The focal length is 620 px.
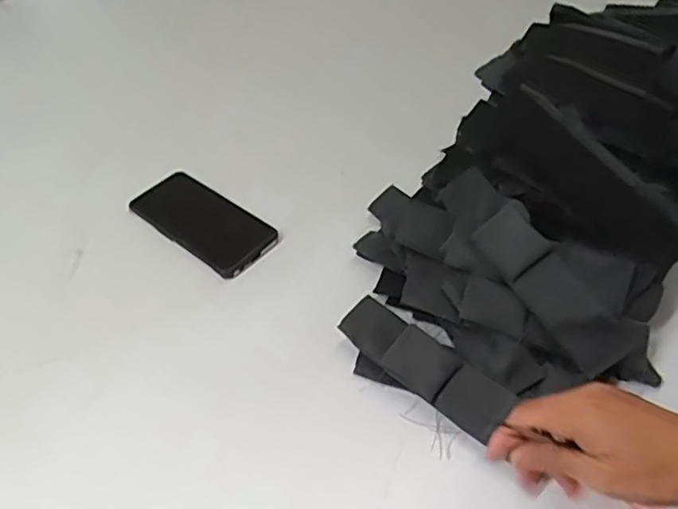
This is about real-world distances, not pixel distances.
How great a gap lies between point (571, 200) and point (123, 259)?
17.51 inches

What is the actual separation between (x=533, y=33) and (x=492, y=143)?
0.654 feet

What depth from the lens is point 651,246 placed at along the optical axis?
50.1 centimetres

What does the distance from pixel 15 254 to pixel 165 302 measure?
19.7 centimetres

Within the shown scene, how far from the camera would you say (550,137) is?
52.6 cm

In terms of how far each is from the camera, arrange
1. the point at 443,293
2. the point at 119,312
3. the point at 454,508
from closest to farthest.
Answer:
1. the point at 454,508
2. the point at 443,293
3. the point at 119,312

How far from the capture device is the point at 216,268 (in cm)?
62.5

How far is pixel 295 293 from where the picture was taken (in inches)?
23.51

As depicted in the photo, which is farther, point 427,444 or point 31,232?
point 31,232

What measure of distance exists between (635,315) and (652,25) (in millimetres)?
279

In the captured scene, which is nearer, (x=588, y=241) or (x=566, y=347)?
(x=566, y=347)

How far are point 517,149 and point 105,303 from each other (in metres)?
0.41

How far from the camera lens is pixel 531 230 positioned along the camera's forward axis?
0.51 metres

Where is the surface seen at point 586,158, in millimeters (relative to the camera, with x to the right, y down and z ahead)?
(204, -79, 508)

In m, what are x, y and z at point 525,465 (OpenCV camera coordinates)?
(0.110, 0.124, 0.362)

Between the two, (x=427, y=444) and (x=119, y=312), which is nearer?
(x=427, y=444)

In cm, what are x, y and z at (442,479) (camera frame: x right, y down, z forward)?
(7.7, 16.7, 45.7)

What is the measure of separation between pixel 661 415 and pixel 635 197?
216mm

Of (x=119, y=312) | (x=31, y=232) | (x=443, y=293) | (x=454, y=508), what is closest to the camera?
(x=454, y=508)

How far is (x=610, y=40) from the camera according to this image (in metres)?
0.59

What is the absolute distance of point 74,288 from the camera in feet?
2.04

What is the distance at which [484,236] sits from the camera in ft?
1.71

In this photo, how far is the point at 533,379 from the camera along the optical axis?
1.601 feet
